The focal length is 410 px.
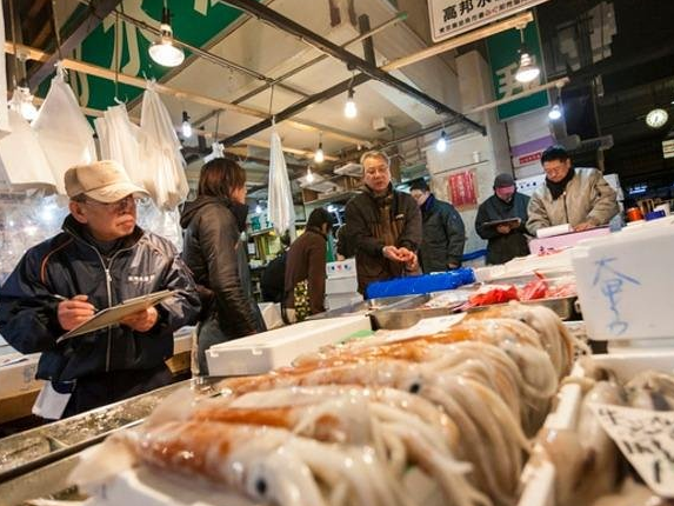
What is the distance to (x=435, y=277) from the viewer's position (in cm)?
280

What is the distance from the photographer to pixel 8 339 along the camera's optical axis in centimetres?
208

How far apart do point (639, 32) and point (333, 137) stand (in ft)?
26.2

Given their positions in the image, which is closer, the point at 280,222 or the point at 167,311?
the point at 167,311

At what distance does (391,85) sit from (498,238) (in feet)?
8.59

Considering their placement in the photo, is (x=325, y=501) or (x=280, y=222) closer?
(x=325, y=501)

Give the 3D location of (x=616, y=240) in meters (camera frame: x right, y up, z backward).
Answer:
(0.76, 0.03, -1.06)

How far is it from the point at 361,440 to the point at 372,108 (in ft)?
28.2

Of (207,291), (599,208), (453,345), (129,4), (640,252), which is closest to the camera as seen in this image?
(453,345)

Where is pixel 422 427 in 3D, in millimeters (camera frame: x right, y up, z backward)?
(118, -237, -548)

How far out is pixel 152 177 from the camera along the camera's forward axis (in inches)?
155

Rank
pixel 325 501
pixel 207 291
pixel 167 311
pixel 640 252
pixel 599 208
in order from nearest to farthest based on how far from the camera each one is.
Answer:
1. pixel 325 501
2. pixel 640 252
3. pixel 167 311
4. pixel 207 291
5. pixel 599 208

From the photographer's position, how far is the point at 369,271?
4.14 metres

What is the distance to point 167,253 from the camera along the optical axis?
249 cm

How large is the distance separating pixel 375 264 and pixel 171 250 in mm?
2116

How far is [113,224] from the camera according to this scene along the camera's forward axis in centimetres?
229

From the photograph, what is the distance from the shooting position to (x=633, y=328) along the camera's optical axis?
1055 mm

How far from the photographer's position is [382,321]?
2043 mm

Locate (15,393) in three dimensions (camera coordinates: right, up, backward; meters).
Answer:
(-2.64, -1.16, -3.53)

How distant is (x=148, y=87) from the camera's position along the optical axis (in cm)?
413

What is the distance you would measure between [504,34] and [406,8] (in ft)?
10.4

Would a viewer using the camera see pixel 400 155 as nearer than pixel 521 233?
No

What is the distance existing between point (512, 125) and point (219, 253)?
8.71 m
